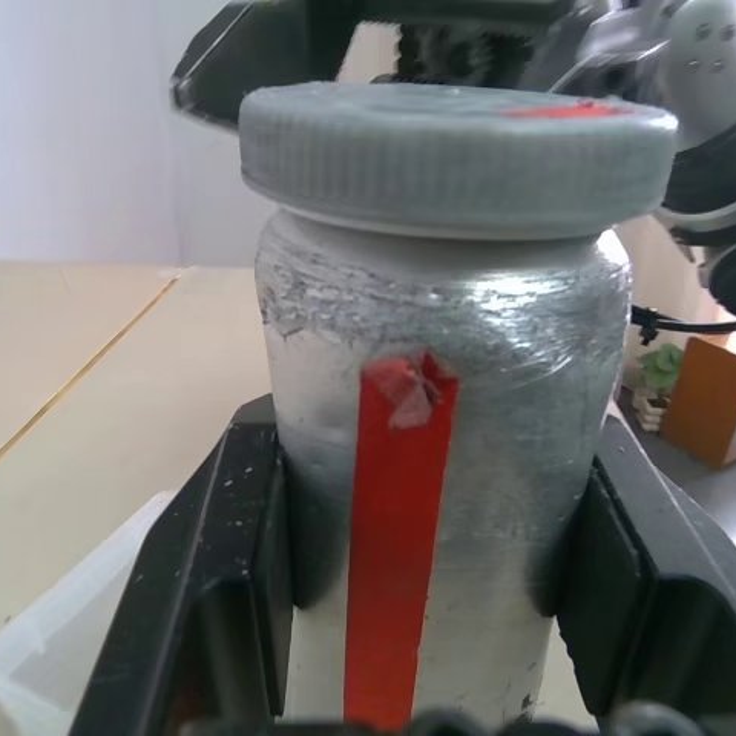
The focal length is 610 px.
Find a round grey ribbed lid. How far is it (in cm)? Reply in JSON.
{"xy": [433, 160], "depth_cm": 5.4}
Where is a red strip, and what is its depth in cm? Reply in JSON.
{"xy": [408, 397], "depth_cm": 5.9}
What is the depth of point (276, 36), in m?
0.131
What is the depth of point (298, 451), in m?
0.072
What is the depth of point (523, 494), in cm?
6.6
